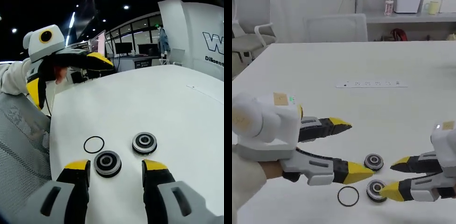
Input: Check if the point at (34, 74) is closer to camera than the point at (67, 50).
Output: yes
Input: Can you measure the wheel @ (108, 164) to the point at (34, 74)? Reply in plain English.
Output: ~0.175 metres
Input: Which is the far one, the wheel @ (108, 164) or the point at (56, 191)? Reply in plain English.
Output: That's the wheel @ (108, 164).
